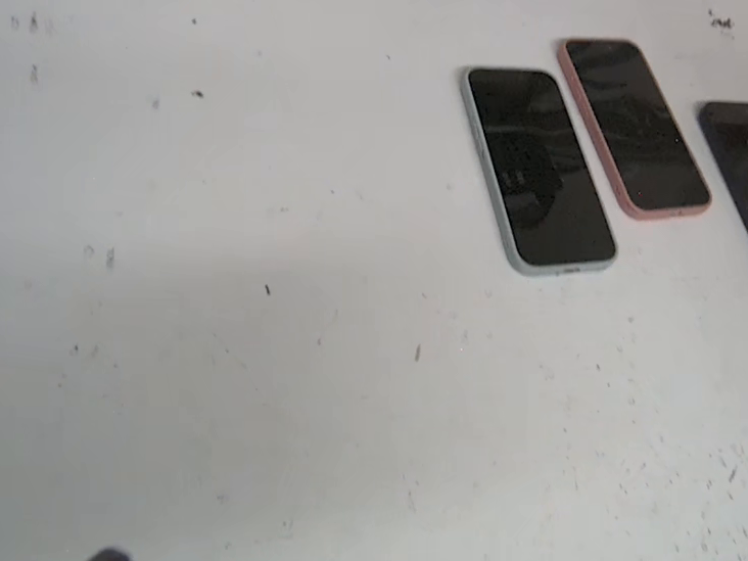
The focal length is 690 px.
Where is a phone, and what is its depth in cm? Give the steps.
Location: (626, 114)
Opposite edges: (588, 40), (672, 214)
Apparent size = √((672 − 588)² + (214 − 40)²) = 193 px
Physical size ≈ 14.5 cm
Distance from the camera = focal length × physical size ÷ apparent size = 690 × 14.5 ÷ 193 = 51.8 cm
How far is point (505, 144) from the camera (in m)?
0.449
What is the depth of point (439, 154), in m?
0.440
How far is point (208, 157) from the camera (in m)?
0.385
